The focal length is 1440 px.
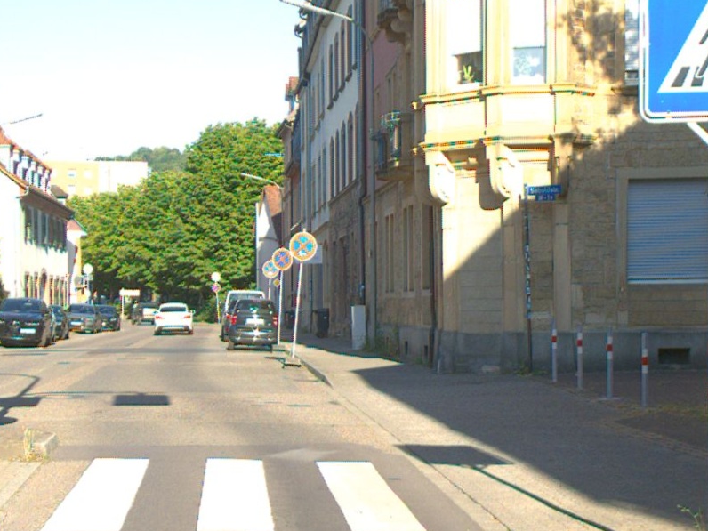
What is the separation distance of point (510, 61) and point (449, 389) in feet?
35.9

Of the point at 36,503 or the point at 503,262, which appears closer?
the point at 36,503

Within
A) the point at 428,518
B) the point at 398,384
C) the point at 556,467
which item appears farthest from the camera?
the point at 398,384

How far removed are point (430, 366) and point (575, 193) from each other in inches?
182

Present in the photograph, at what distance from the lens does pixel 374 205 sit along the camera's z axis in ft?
125

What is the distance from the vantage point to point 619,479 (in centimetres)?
1190

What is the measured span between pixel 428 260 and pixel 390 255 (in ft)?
18.5

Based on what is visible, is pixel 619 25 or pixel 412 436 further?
pixel 619 25

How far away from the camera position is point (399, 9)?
30.8 m

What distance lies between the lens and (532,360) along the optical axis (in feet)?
84.6

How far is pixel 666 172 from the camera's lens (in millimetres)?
26032

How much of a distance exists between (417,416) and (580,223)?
8.68 m

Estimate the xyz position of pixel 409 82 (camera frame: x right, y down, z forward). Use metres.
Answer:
(1.27, -4.03, 33.37)

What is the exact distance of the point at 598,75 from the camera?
85.2 ft

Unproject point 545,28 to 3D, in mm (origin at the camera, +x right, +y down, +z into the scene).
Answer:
(3426, -4056, 25920)

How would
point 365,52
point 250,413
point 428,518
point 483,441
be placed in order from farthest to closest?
point 365,52
point 250,413
point 483,441
point 428,518

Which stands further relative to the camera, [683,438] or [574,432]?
[574,432]

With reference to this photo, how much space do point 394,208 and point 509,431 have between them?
19.8 meters

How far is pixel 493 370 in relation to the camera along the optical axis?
86.0 feet

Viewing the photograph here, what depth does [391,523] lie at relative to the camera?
9.75m

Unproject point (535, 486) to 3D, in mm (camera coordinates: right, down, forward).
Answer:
(1471, 1709, 11681)

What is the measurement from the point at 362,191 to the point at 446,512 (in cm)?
3203

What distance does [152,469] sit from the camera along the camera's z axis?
1250cm
